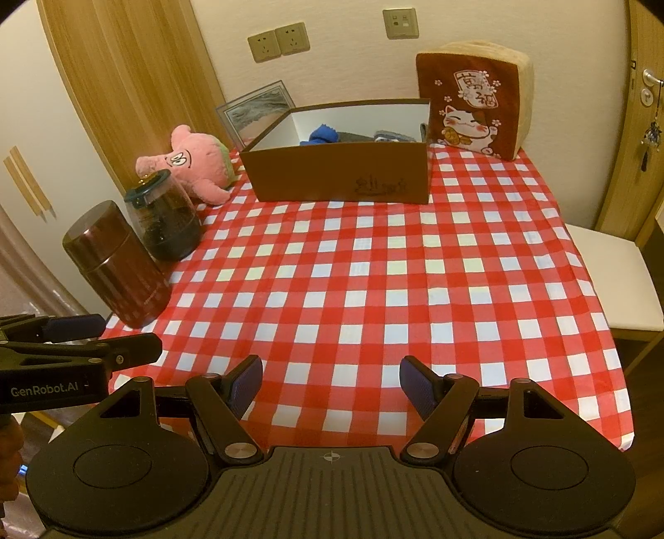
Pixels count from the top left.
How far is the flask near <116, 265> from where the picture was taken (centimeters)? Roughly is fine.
37 centimetres

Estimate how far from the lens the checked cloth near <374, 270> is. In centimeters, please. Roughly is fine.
43 centimetres

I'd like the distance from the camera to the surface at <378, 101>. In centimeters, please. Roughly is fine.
59 centimetres

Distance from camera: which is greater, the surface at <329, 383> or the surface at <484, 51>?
the surface at <484, 51>

